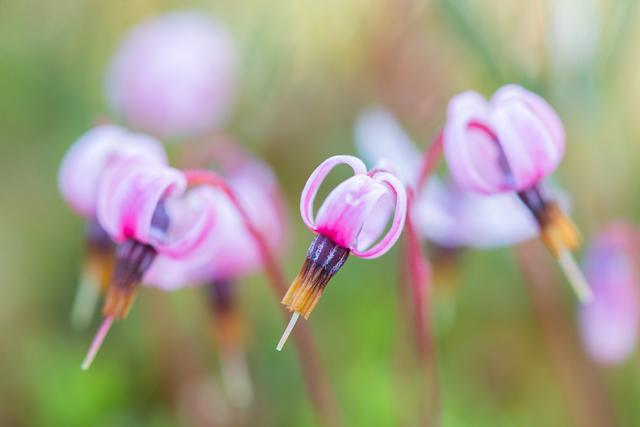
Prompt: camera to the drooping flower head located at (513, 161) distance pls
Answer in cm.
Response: It's about 4.8 cm away.

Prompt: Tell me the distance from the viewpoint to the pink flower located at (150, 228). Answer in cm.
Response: Maybe 4.9 cm.

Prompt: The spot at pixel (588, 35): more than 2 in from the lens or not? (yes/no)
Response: yes

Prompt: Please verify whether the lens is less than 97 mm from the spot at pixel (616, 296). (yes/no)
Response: yes

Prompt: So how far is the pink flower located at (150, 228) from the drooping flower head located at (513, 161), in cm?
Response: ~2.0 cm

